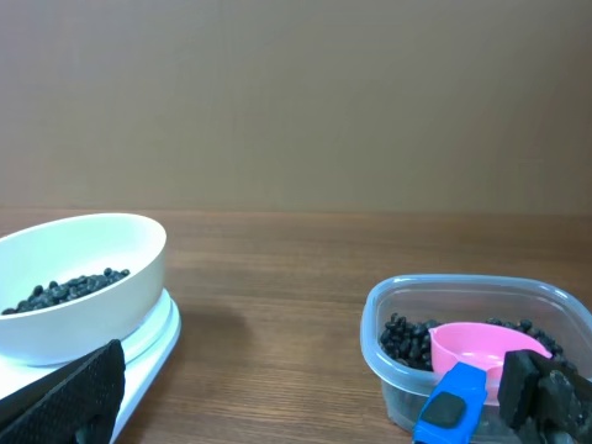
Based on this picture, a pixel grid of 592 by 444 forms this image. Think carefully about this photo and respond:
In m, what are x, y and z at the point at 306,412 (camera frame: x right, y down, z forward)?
(0.008, 0.146, 0.305)

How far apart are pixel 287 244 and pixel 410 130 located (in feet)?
0.793

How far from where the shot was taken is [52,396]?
73 mm

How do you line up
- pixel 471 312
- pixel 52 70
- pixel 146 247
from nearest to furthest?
pixel 471 312, pixel 146 247, pixel 52 70

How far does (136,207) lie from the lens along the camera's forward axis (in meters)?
0.707

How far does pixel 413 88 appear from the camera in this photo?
1.790 ft

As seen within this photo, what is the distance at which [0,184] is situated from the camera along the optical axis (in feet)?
2.416

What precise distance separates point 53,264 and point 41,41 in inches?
15.76

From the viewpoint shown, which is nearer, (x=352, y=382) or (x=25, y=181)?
(x=352, y=382)

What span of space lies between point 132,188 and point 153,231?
1.132 feet

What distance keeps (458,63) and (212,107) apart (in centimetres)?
35.6

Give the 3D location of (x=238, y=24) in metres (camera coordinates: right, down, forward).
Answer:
(-0.078, -0.273, 0.553)

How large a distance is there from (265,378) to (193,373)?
6.5 cm

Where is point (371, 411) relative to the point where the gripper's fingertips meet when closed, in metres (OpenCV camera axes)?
(0.053, 0.110, 0.207)

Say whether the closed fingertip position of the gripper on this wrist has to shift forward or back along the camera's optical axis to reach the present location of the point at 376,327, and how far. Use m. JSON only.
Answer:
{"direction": "forward", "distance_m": 0.190}

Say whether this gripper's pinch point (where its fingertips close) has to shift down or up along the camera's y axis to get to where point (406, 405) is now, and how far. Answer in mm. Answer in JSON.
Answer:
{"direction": "down", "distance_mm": 85}

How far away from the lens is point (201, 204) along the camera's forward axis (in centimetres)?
68.1

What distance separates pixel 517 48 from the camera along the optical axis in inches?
19.79

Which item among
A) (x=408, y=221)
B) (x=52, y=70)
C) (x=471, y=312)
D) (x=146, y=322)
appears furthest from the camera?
(x=52, y=70)

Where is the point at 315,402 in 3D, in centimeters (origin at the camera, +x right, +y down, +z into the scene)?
(1.5, 14.2, 31.3)

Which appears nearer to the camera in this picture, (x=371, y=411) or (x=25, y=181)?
(x=371, y=411)

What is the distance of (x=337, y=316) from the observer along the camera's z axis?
40.6 cm

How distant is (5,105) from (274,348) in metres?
0.620

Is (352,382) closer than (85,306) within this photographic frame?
No

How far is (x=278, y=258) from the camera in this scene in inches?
20.51

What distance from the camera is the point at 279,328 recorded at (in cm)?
39.5

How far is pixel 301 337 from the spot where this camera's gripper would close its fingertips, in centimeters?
29.6
